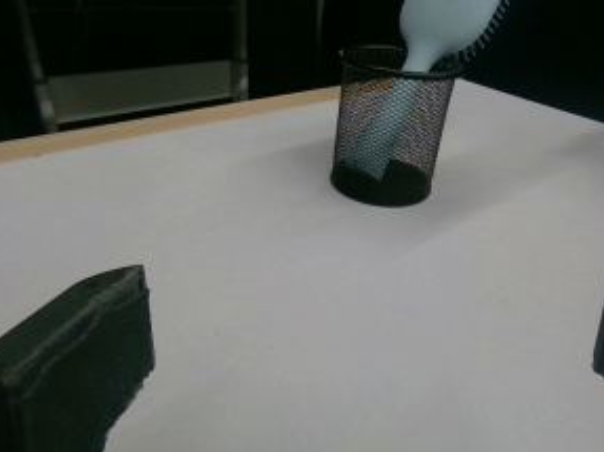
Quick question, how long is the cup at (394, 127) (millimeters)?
123 millimeters
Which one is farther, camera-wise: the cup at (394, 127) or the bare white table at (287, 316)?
The cup
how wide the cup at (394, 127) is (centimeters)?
7.5 centimeters
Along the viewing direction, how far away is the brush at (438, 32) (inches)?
12.7 inches
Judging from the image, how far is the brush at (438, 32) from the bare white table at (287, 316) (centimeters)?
22.8 centimeters
